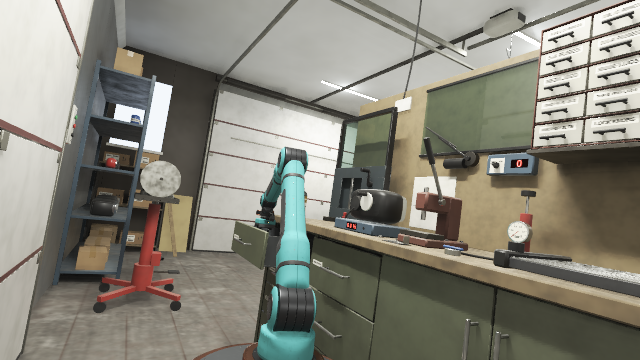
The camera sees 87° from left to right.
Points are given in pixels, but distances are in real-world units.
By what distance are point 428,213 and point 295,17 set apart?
2.73 meters

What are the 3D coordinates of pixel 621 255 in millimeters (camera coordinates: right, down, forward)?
(961, 241, 1079)

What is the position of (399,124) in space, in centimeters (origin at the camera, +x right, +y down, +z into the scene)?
(49.3, -34.4, 210.0)

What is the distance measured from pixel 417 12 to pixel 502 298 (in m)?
3.04

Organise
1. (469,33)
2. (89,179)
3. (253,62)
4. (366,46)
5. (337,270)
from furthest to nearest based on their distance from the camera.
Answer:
1. (253,62)
2. (89,179)
3. (366,46)
4. (469,33)
5. (337,270)

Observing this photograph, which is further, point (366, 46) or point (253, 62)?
point (253, 62)

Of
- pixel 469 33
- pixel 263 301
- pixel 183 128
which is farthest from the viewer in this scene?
pixel 183 128

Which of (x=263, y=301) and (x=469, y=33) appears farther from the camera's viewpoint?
(x=469, y=33)

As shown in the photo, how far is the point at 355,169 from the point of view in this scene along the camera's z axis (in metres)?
2.15

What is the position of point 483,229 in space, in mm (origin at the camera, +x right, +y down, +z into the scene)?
(726, 220, 1503)

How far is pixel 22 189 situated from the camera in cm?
126.4

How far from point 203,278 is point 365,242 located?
3.02 m

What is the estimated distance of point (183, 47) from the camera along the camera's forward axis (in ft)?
15.53

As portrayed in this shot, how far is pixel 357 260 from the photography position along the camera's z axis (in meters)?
1.34

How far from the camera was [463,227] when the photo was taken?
1.59 m

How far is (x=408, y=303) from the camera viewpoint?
108.1cm

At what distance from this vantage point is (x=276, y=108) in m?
5.99

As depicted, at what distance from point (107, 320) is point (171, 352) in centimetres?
66.2

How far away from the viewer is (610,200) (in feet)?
3.69

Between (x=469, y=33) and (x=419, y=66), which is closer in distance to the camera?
(x=469, y=33)

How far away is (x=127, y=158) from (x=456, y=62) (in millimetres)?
4359

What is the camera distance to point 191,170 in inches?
211.89

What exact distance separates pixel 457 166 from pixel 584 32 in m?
0.70
